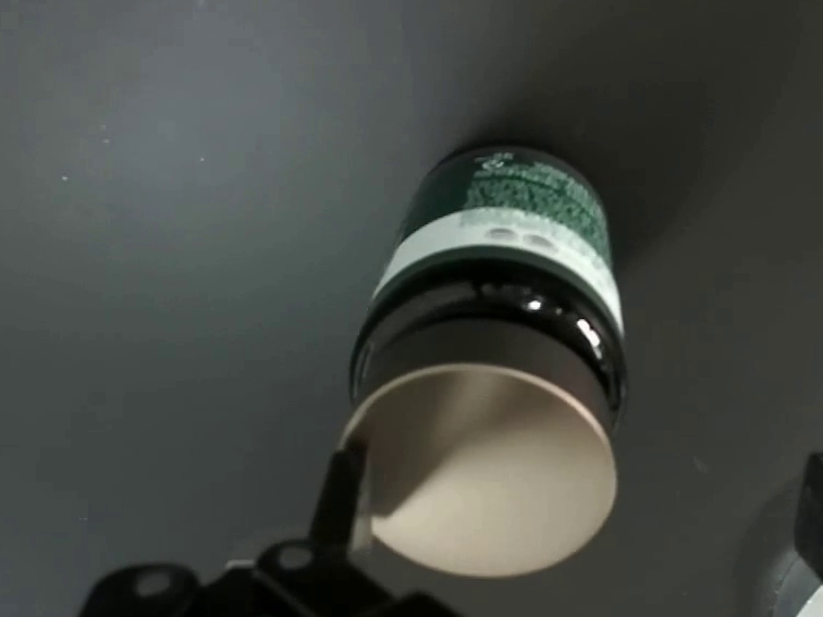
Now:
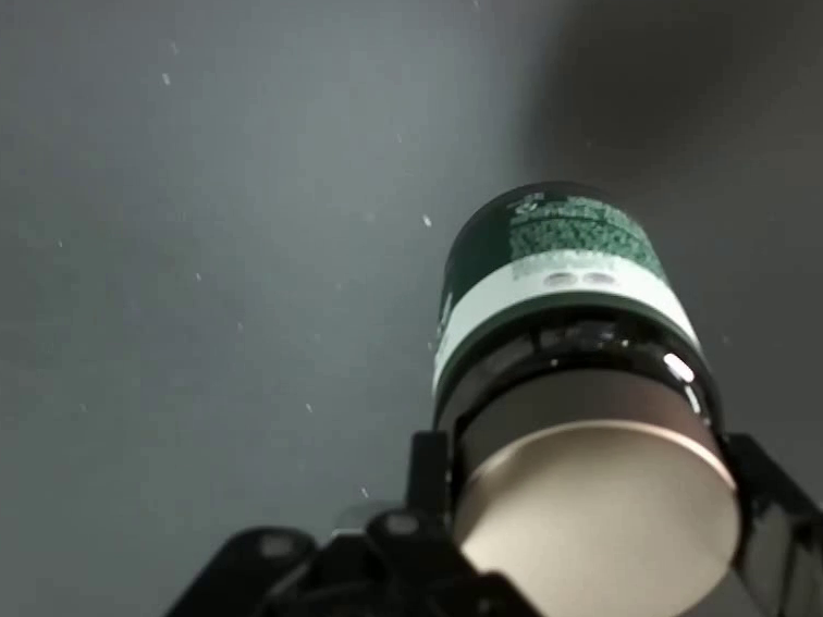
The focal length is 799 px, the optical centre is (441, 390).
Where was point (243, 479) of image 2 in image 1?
out of view
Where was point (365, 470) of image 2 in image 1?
out of view
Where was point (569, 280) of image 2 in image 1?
moved
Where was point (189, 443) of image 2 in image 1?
out of view
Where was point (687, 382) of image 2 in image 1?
moved
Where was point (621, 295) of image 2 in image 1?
moved
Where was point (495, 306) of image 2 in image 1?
moved
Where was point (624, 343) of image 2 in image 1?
moved
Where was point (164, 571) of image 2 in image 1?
out of view
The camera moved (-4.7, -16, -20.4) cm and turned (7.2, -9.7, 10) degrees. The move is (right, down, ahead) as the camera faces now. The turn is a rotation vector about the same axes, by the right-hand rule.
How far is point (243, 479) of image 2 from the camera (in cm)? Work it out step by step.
Match in image 1: out of view, so can't triangulate
Estimated depth ≈ 42.9 cm
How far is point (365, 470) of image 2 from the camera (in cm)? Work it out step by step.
Match in image 1: out of view, so can't triangulate
Estimated depth ≈ 41.8 cm
